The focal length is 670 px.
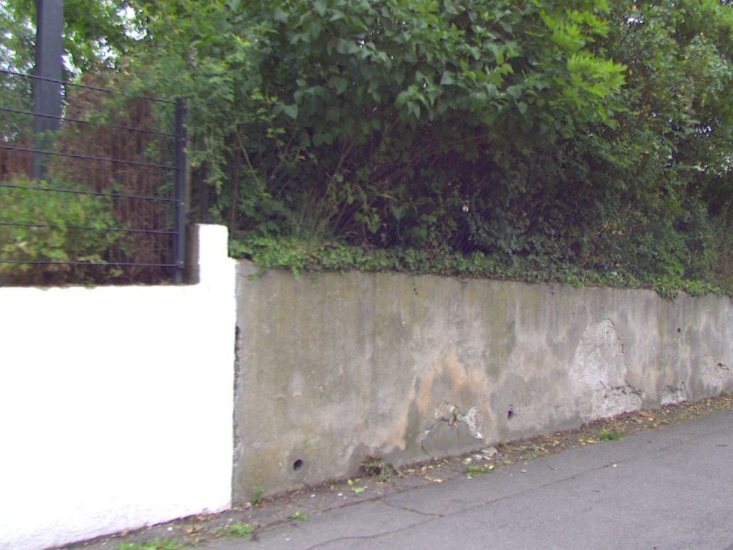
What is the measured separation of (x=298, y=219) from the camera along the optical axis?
508cm

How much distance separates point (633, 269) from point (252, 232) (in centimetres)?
559

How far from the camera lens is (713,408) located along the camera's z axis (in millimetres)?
8200

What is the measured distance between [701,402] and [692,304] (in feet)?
4.07

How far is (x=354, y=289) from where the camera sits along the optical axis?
16.7 ft

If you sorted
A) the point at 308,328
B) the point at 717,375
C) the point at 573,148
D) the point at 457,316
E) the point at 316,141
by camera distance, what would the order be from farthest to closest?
the point at 717,375 → the point at 573,148 → the point at 457,316 → the point at 316,141 → the point at 308,328

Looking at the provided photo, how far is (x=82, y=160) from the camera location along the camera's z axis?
4.16 metres

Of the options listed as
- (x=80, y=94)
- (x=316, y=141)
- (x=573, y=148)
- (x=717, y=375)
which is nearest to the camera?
(x=80, y=94)

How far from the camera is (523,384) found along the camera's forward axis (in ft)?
21.0

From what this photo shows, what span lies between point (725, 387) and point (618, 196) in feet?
10.3

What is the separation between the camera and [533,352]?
655 centimetres

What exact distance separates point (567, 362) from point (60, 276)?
4.95 metres

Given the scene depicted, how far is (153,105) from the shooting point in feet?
14.3

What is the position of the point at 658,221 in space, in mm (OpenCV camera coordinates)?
(3768, -666, 8681)

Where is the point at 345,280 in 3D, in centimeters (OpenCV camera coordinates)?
(-16, 4, 502)

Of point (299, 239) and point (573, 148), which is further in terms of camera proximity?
point (573, 148)

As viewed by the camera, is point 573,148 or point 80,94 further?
point 573,148

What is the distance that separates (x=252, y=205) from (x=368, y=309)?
3.80 feet

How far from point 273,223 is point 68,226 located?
1.57 meters

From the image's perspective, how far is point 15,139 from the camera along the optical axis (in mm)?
3658

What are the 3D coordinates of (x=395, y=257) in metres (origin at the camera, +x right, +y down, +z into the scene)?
(0.24, -0.14, 5.44)

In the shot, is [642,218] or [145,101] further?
[642,218]

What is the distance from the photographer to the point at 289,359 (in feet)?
15.4
